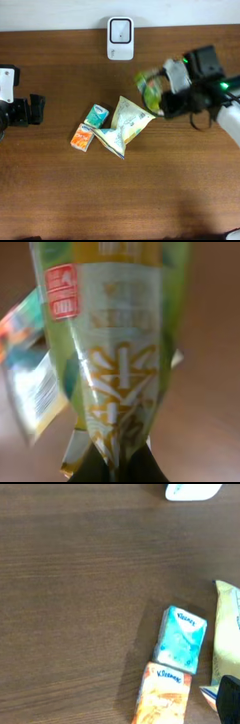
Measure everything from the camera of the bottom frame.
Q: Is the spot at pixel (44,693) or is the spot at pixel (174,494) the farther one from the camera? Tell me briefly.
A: The spot at pixel (174,494), by depth.
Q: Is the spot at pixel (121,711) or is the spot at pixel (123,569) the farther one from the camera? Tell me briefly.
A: The spot at pixel (123,569), by depth.
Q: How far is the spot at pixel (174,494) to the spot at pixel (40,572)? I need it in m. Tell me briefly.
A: 0.251 m
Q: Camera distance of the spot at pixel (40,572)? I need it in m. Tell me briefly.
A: About 0.363 m.
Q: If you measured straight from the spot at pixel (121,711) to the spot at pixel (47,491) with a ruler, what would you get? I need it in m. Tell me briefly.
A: Around 0.336 m, point to point.
